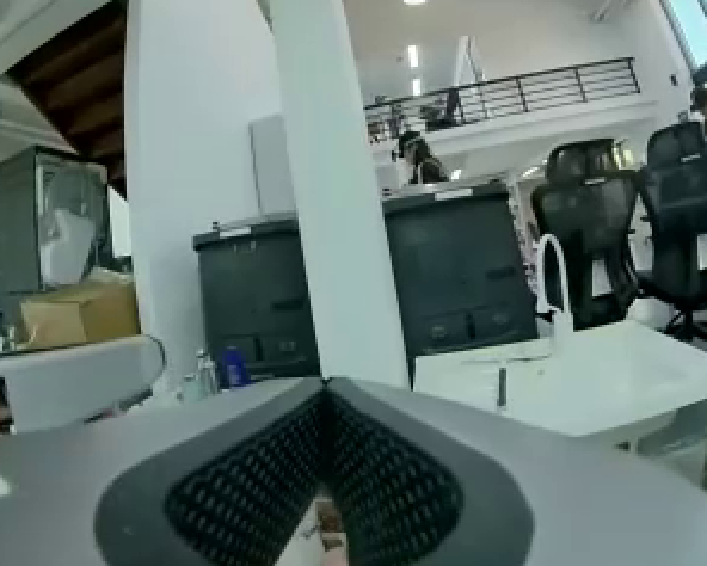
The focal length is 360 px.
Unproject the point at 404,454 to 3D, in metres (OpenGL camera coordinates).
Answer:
(0.012, -0.040, -0.083)

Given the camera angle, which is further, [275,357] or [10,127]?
[10,127]

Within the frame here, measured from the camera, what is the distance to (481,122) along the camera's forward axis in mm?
5601

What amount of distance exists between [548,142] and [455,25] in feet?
8.663

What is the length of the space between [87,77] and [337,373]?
258.3 centimetres

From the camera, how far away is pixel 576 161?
1.291m

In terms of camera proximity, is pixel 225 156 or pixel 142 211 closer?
pixel 142 211

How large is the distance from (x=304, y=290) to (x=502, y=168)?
574.2 centimetres

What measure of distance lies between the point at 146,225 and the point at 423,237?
1.090 meters

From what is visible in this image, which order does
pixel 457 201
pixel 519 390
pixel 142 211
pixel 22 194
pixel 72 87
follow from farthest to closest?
pixel 72 87 → pixel 22 194 → pixel 142 211 → pixel 457 201 → pixel 519 390

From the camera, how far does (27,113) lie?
2121 mm

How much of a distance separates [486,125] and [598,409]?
595.4 cm

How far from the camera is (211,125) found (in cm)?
183.6

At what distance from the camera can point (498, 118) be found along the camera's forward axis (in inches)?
216.73

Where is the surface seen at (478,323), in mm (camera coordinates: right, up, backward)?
(426, -146, -1223)

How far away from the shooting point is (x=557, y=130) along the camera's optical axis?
5221 millimetres

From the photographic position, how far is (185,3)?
1.556 m

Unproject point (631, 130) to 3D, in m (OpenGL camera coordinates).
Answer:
(4.947, 2.407, -5.075)

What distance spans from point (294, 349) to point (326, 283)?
1.539 ft

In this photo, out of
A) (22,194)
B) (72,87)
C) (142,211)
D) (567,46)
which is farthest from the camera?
(567,46)

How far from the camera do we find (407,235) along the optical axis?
120.0 centimetres

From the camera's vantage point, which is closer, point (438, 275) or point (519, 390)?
point (519, 390)

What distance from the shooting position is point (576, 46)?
4.953 metres
